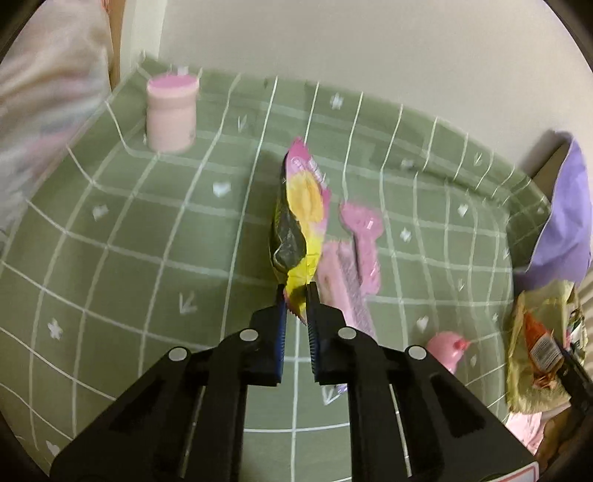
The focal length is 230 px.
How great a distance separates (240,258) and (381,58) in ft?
0.817

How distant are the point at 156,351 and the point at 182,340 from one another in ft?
0.062

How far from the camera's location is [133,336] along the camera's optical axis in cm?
10.3

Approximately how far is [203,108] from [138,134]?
7.8 centimetres

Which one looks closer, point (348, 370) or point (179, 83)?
point (348, 370)

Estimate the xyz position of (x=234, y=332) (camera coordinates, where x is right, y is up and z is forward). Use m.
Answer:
(-0.036, -0.058, 0.129)

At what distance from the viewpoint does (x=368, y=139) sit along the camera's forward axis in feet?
0.769

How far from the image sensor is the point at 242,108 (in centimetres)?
21.6

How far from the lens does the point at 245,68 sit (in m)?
0.201

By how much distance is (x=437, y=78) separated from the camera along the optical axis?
0.179 meters

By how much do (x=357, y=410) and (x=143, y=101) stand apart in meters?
0.280

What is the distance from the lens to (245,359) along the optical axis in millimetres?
66

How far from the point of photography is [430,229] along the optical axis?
0.246 meters

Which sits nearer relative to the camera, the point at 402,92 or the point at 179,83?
the point at 179,83

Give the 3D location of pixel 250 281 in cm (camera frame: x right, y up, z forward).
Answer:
(-2.9, -3.0, 15.0)

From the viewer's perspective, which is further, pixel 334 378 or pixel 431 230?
pixel 431 230

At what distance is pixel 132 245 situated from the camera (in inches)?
5.21

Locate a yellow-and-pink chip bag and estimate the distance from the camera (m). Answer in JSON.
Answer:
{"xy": [302, 218], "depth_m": 0.128}
